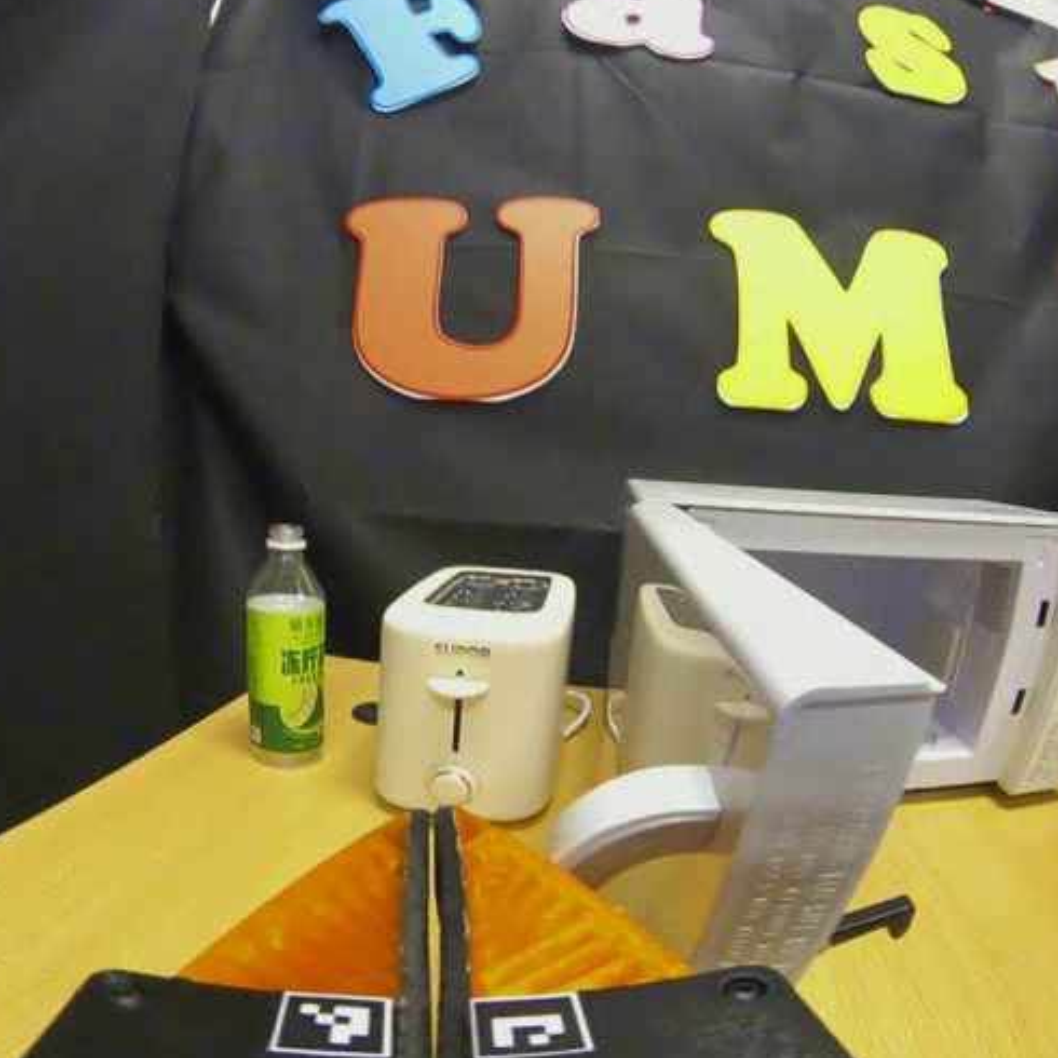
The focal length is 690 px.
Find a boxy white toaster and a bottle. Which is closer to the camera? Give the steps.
Boxy white toaster: at (480, 622), depth ≈ 42.1 cm
Bottle: at (288, 616), depth ≈ 47.3 cm
Compare the depths: 42.1 < 47.3
Closer: boxy white toaster
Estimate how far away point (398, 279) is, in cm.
80.1
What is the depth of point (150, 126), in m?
0.72
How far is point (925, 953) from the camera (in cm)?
22.2
